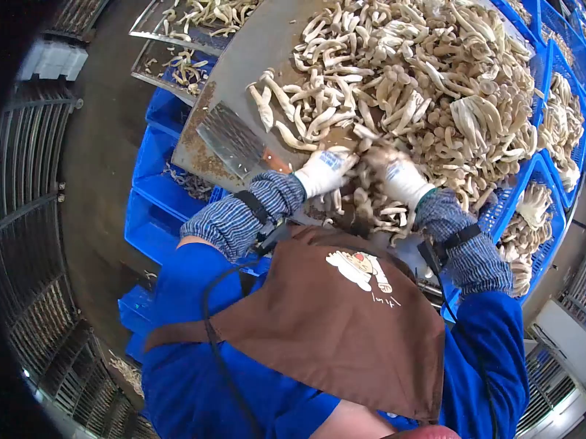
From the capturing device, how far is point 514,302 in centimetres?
19.3

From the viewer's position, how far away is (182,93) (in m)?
0.70

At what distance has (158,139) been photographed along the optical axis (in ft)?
3.50

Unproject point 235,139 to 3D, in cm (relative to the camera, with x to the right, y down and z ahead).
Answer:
(-14.2, -19.0, 50.5)

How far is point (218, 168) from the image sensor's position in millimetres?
539

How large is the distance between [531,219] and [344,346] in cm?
69.2

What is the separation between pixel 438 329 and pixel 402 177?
0.31 metres

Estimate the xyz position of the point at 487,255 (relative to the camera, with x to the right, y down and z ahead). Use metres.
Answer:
(0.317, 0.061, 0.262)

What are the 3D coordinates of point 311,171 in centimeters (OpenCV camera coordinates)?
(3.7, -9.7, 44.7)

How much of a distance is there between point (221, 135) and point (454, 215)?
1.770ft

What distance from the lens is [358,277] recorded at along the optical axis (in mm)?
298

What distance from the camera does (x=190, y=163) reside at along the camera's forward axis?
0.53 meters

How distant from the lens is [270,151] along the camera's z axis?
1.659ft

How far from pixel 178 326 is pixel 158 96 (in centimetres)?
117.4

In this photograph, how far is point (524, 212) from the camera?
39.9 centimetres

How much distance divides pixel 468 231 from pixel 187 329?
43.1cm

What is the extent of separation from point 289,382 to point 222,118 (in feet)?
1.78

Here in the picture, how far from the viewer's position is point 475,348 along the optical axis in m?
0.19
